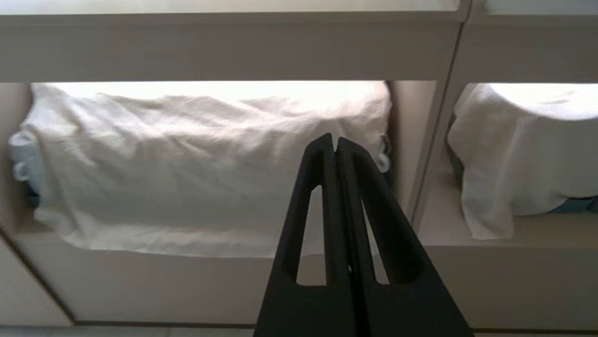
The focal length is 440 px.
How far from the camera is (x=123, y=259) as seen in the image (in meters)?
0.96

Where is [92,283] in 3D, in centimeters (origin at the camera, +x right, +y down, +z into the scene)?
(-48.4, 27.0, 103.4)

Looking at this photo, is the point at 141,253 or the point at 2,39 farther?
the point at 141,253

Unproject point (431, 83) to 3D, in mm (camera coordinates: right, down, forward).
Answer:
(192, -124, 646)

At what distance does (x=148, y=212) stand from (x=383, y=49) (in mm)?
603

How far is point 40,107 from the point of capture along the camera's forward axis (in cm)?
92.4

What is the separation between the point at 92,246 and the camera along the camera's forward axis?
0.91 metres

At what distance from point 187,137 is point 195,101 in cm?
7.8

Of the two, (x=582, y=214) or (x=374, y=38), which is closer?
(x=374, y=38)

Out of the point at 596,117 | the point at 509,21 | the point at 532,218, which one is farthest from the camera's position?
the point at 532,218

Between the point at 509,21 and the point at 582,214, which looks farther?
the point at 582,214

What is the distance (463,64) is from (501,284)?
0.61 metres

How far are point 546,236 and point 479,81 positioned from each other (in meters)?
0.47

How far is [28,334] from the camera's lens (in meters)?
1.19

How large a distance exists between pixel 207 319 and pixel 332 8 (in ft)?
2.93

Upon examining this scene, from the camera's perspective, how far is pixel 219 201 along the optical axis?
0.90 m

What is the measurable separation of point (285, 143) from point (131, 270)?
46.7cm

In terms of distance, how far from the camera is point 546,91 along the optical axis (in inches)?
32.58

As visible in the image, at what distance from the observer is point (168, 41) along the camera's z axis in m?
0.57

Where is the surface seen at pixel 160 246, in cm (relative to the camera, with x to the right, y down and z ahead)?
(-28.3, 16.0, 90.5)

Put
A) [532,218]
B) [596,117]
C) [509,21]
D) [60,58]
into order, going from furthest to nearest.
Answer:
1. [532,218]
2. [596,117]
3. [60,58]
4. [509,21]

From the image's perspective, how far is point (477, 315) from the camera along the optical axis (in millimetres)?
1095

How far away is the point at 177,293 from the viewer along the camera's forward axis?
3.454 feet
